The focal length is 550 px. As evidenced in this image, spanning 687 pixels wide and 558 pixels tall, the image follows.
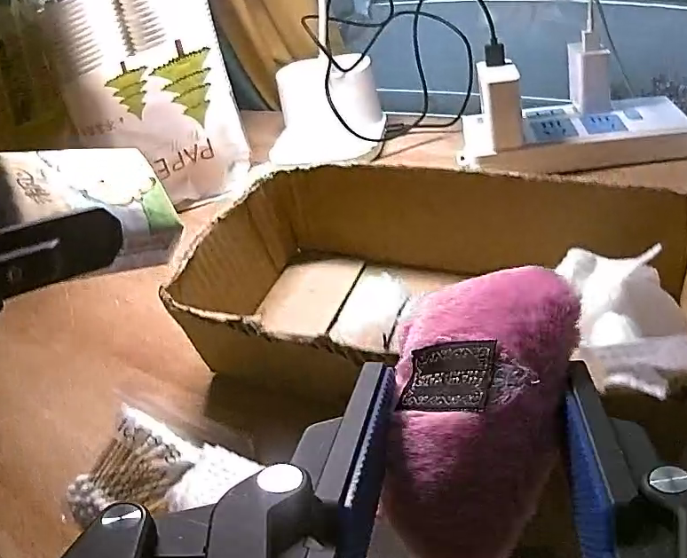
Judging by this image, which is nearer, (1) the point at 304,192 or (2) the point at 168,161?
(1) the point at 304,192

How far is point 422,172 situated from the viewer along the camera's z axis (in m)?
0.30

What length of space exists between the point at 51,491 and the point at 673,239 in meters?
0.38

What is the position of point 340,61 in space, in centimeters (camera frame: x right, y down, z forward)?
(-0.9, -19.8, 47.7)

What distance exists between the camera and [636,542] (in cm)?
6.5

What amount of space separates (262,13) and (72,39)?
211 mm

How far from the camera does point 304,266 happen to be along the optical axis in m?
0.36

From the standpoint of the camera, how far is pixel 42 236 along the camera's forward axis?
0.14 metres

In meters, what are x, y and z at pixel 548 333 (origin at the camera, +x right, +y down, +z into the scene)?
(0.043, 0.012, 0.111)

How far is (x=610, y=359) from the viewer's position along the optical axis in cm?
17.1

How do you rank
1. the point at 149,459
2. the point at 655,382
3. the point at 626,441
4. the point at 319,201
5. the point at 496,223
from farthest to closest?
the point at 319,201, the point at 496,223, the point at 149,459, the point at 655,382, the point at 626,441

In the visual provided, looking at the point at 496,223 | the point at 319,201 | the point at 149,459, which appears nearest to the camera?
the point at 149,459

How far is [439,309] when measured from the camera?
0.12 m

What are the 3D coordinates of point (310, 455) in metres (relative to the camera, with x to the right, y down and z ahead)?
(-0.007, 0.031, 0.093)

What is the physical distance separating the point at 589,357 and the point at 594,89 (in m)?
0.30

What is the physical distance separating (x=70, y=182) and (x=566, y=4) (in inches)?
20.13

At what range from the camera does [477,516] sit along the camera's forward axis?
95 millimetres

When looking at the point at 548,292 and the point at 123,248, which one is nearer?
the point at 548,292

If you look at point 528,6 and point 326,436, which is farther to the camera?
point 528,6

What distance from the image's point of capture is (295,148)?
1.600ft

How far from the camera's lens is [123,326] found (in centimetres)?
36.9

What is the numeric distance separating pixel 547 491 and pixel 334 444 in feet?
0.52

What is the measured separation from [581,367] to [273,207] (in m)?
0.27
